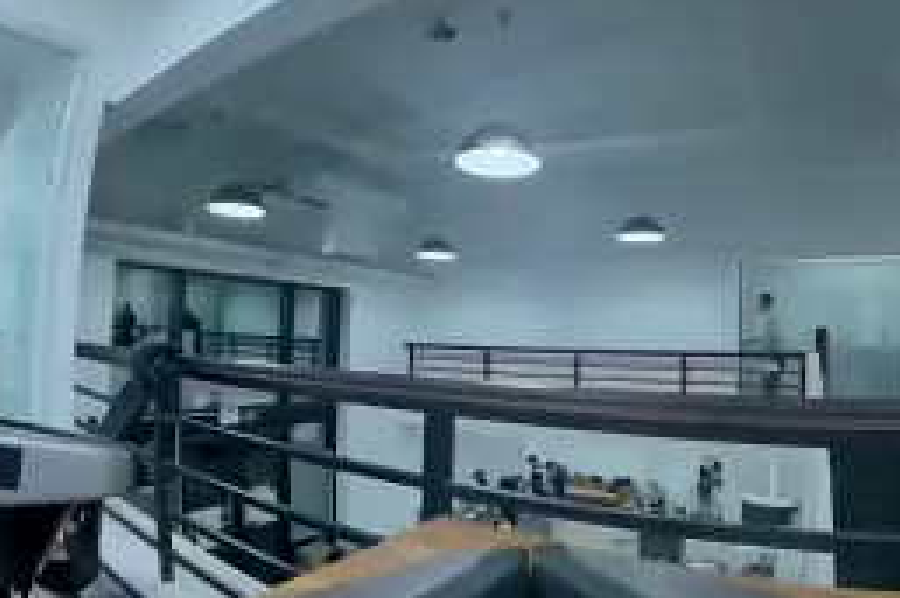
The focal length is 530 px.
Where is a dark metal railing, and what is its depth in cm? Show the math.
Pixel: (537, 368)
Opposite edges: (410, 363), (802, 375)
Apparent size = √((802 - 410)² + (375 - 363)²) = 392 px
Physical size ≈ 516.9 cm
Depth = focal length · physical size / apparent size = 530 · 516.9 / 392 = 698.9 cm
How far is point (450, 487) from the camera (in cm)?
109.5
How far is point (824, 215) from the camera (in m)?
5.362
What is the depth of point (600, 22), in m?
3.619
